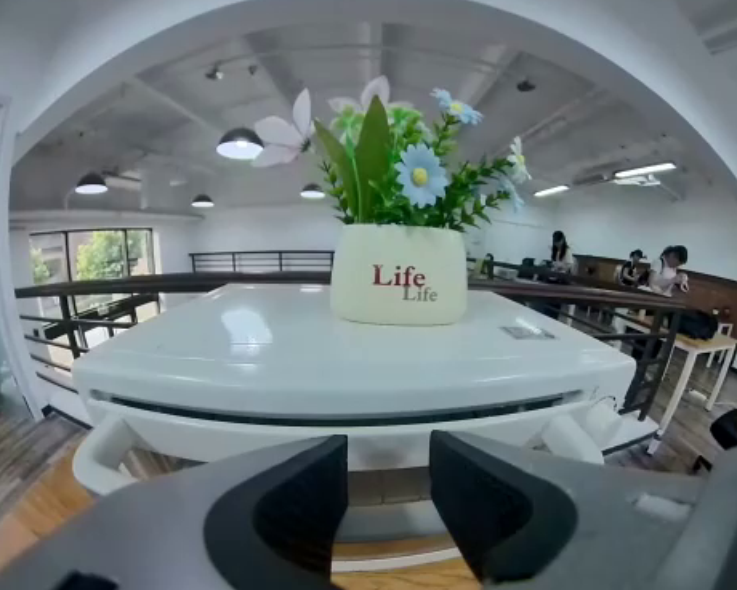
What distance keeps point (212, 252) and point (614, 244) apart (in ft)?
29.263

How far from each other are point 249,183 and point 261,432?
6.038m

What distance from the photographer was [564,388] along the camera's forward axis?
0.120 m

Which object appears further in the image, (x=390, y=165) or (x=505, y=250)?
(x=505, y=250)

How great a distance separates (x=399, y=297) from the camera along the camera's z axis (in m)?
0.178

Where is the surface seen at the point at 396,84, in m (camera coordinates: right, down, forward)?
(0.323, -2.949, 2.776)

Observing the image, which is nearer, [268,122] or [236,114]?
[268,122]

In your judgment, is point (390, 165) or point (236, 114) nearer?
point (390, 165)

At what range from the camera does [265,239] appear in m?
5.365

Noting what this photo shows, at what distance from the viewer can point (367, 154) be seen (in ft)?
0.521

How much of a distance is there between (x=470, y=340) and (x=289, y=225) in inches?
226.16

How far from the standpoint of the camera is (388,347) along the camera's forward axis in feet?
0.493

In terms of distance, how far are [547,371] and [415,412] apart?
0.086 metres

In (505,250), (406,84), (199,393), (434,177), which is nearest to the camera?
(199,393)

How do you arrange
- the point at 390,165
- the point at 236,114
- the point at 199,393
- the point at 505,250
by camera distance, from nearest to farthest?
the point at 199,393 → the point at 390,165 → the point at 236,114 → the point at 505,250

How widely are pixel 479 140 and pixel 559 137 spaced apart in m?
1.428

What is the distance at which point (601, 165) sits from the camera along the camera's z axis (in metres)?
3.214

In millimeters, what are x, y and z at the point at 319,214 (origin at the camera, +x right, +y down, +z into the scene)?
(-1117, -1832, 5347)

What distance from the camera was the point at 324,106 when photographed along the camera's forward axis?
3300mm

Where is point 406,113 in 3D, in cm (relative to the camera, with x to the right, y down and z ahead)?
(2.5, -13.2, 15.2)

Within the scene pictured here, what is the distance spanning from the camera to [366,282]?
181 millimetres

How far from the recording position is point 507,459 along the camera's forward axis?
2.49 inches

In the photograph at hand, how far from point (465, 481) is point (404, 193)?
14.5cm
